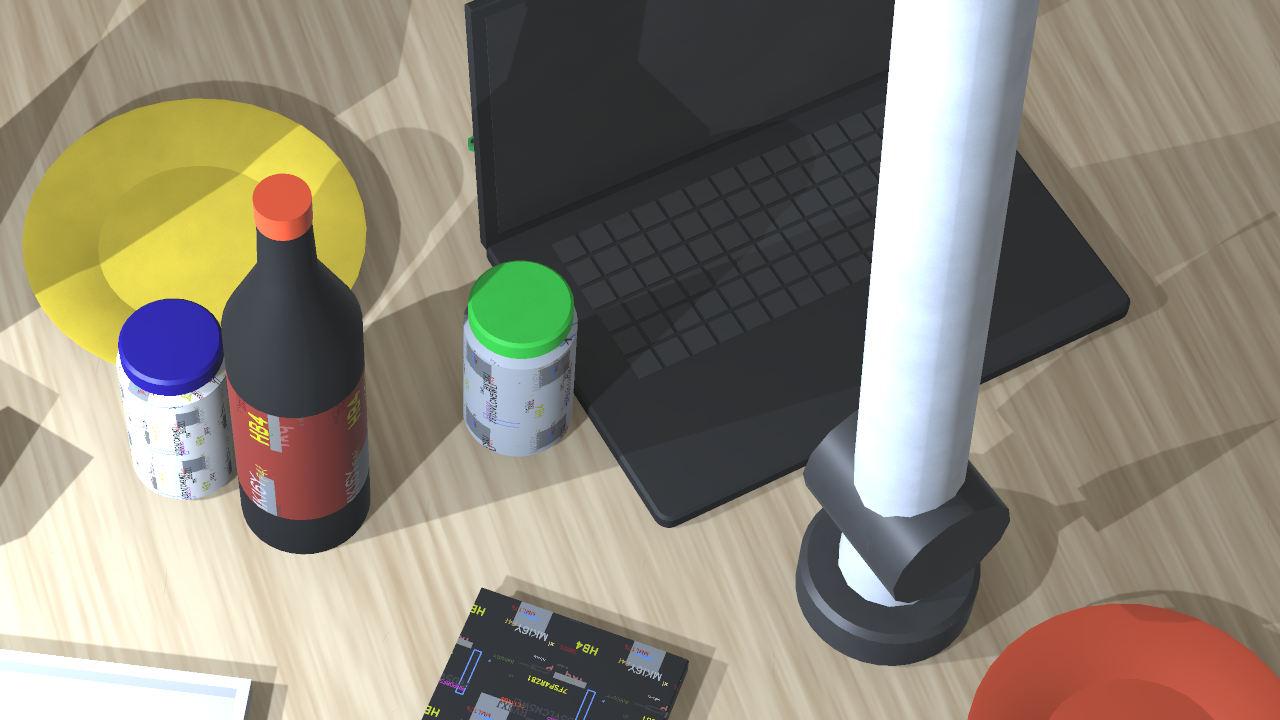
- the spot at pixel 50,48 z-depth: 2.00m
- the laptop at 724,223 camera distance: 1.93m
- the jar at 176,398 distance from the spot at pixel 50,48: 0.37m
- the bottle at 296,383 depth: 1.65m
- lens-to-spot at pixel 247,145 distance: 1.95m
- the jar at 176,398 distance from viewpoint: 1.73m
